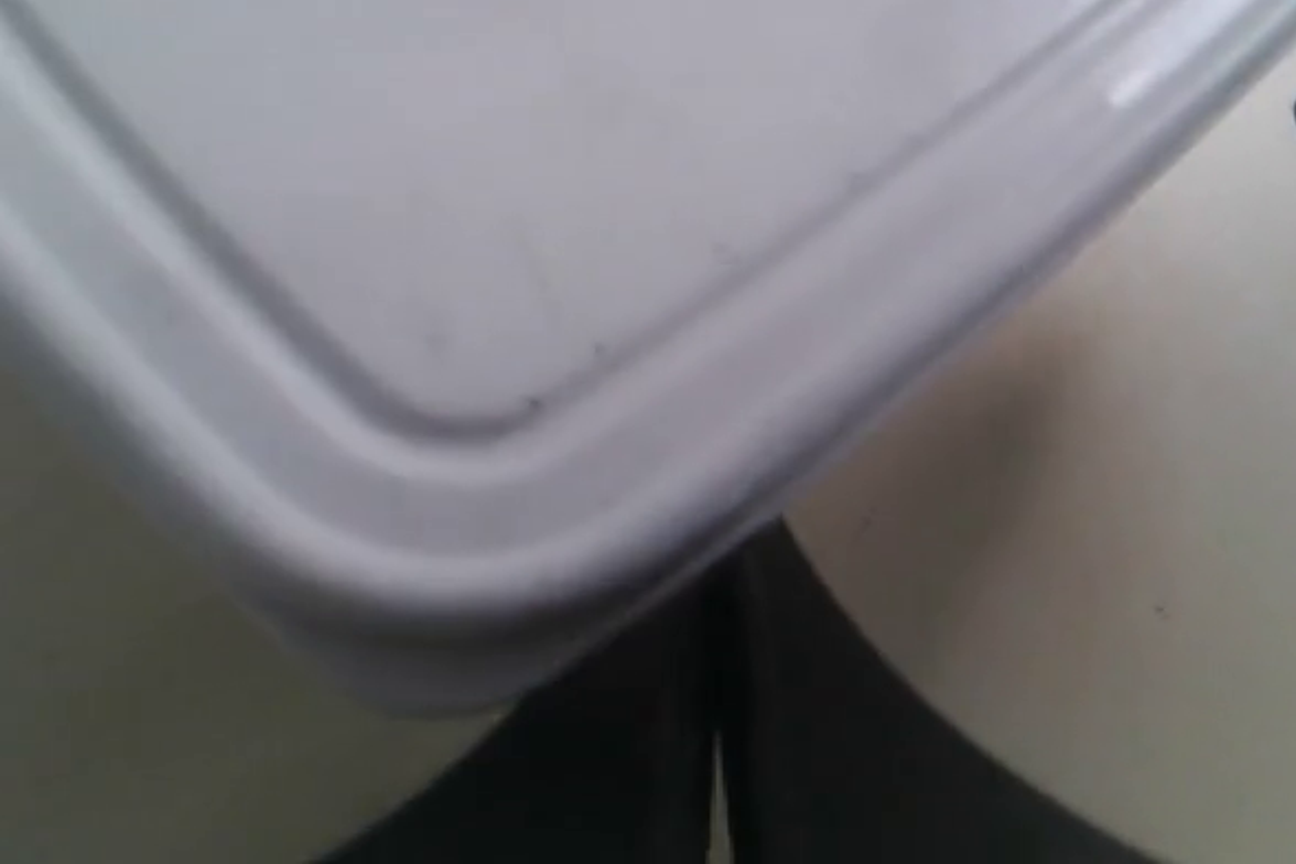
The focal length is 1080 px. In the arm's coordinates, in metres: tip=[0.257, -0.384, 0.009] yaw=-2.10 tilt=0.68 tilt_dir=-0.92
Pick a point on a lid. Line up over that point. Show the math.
Lid: at (463, 223)
Where the gripper would land: (659, 574)
Gap right in the picture ≈ -0.032 m
Gap up in the picture ≈ 0.027 m
Picture right, in the arm's axes = (cos(yaw), sin(yaw)) = (cos(-2.10), sin(-2.10)) = (-0.505, -0.863)
Picture up, in the arm's axes = (-sin(yaw), cos(yaw)) = (0.863, -0.505)
Move = gap right × picture right + gap up × picture up = -0.032 × (-0.505, -0.863) + 0.027 × (0.863, -0.505) = (0.039, 0.014) m
Goal = tip + move = (0.257, -0.384) + (0.039, 0.014) = (0.296, -0.370) m
Distance to move = √(0.039² + 0.014²) = 0.041 m
Already lined up (within 0.02 m)? 0.041 ≥ 0.02, so no
